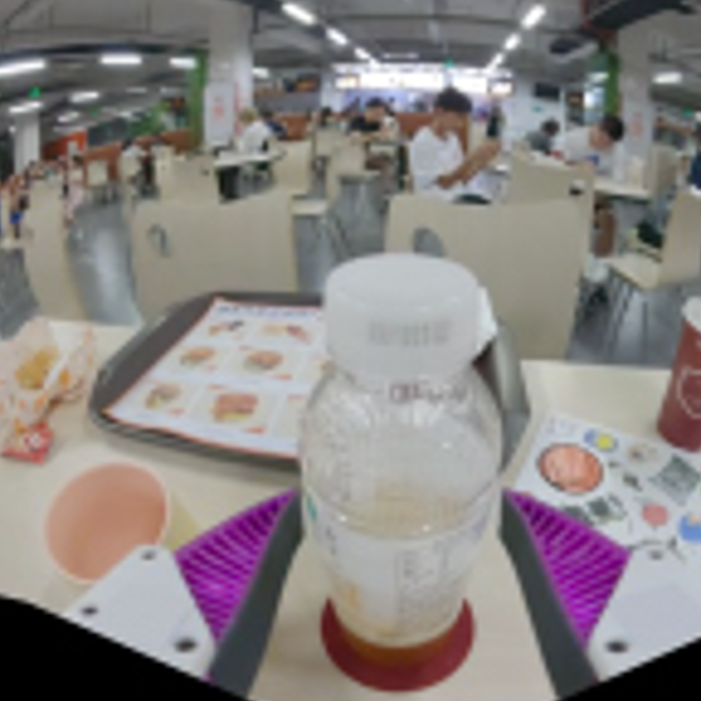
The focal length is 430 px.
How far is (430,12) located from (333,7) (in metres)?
1.59

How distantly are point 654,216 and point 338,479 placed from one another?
112.77 inches

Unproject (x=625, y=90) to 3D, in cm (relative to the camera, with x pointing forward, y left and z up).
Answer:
(458.0, -409.5, 405.7)

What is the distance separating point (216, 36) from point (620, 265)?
6883 millimetres

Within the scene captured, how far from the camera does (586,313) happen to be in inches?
95.19

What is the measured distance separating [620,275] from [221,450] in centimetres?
189.4

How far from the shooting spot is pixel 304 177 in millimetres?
3196

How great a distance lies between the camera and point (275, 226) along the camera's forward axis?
716 mm

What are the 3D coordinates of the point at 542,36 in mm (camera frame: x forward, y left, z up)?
(5401, -3201, 5605)

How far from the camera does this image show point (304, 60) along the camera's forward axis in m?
6.46

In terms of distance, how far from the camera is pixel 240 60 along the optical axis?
5544 mm

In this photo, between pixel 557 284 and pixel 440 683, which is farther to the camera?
pixel 557 284

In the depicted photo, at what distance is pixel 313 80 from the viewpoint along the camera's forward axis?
665.8cm

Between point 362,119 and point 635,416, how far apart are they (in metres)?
4.64

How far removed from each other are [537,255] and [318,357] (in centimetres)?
45.4

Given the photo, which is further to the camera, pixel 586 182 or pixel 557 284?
pixel 586 182

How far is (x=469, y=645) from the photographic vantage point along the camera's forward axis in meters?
0.19

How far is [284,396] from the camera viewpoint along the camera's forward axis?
40.0 cm

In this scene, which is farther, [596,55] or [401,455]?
[596,55]

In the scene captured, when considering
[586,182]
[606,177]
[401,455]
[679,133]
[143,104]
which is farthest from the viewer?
[143,104]

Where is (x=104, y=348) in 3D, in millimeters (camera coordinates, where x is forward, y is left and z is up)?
(516, 342, 1)

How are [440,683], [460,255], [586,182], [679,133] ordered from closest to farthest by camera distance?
1. [440,683]
2. [460,255]
3. [586,182]
4. [679,133]

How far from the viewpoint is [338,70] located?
260.03 inches
